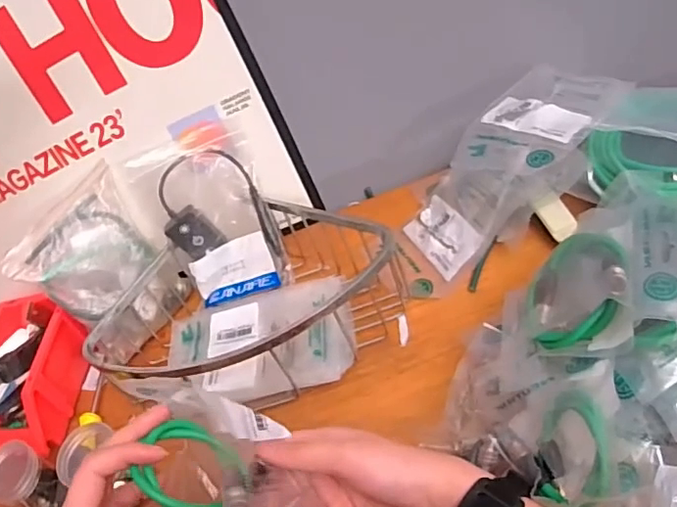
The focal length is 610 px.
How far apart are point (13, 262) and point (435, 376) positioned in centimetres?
39.6

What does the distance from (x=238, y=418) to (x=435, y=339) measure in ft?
0.654

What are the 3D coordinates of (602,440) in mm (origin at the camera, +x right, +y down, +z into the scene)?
(152, 102, 307)

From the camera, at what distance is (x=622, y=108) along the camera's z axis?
492mm

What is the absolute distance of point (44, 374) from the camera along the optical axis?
521mm

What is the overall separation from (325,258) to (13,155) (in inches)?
12.95

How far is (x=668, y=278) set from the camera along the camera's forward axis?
31.0cm

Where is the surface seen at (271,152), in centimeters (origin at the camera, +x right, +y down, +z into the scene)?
(-6.3, -9.8, 57.4)

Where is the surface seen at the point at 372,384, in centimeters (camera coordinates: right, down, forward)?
(2.9, 10.6, 48.6)

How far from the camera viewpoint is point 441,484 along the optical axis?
350 mm

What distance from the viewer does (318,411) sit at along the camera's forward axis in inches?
19.22

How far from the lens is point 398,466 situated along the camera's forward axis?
355 millimetres

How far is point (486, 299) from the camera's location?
521mm

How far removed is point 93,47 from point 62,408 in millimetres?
348

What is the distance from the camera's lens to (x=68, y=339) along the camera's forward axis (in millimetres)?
561

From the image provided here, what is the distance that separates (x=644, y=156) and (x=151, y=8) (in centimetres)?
46.7

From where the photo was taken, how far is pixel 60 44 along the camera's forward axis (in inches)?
18.70

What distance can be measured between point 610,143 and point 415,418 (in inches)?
12.13
